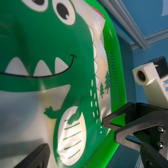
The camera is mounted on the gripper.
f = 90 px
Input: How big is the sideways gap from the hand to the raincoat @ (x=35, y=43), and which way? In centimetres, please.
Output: 5.5 left
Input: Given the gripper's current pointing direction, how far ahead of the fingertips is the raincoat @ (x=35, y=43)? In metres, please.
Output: 0.030
